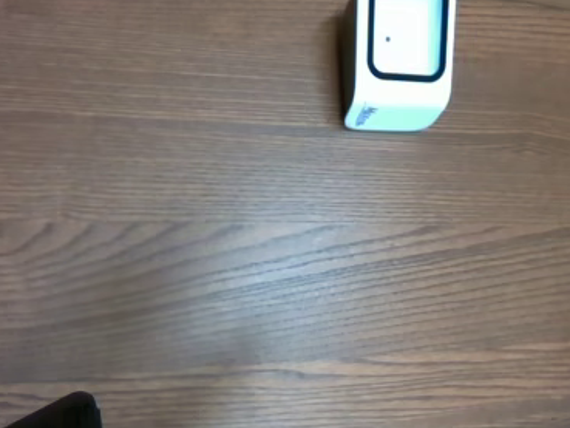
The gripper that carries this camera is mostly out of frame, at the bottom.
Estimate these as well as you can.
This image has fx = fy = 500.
Does the end effector have to travel left to line up with the small white scanner? Answer yes or no. Answer: No.
How much approach distance remains between the fingertips and the small white scanner? Answer: Approx. 38.9 cm.
Which direction, up or down in its own view, must the hand go to point right at the small white scanner? Answer: Shift up, then it points at the small white scanner.
